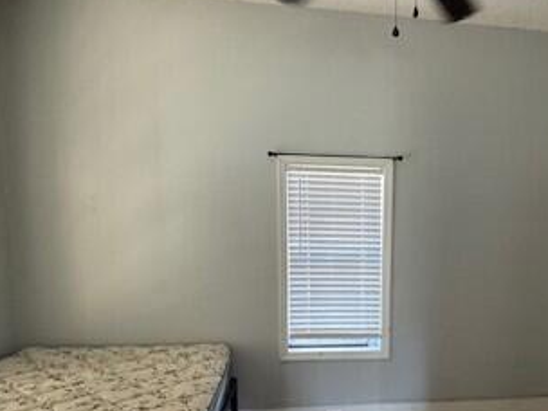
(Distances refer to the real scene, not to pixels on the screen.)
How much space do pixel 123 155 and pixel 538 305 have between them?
119 inches

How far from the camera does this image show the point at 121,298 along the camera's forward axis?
122 inches

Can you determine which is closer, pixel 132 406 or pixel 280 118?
pixel 132 406

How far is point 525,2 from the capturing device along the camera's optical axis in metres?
2.73

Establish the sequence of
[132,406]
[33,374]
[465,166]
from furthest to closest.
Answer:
[465,166] > [33,374] > [132,406]

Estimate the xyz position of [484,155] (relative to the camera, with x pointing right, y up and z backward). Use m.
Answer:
(1.50, 0.34, -3.00)

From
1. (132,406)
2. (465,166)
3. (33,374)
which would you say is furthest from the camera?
(465,166)

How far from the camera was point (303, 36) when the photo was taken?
3146mm

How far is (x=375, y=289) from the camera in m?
2.98

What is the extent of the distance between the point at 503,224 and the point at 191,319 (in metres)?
2.29

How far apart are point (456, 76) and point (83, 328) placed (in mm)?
3014

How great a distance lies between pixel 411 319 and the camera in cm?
294

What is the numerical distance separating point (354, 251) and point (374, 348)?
0.71 m

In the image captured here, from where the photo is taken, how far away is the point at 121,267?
3110mm

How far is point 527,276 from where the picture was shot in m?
2.90

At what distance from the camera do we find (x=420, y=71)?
10.1 feet

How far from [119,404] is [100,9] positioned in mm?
2368

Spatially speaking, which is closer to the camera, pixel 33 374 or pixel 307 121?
pixel 33 374

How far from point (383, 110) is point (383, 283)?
1.18 metres

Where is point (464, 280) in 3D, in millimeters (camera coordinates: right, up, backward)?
(1385, -537, -2932)

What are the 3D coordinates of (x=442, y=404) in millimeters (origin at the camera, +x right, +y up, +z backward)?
(1240, -1464, -2850)

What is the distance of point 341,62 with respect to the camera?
10.2ft

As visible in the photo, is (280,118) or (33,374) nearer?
(33,374)
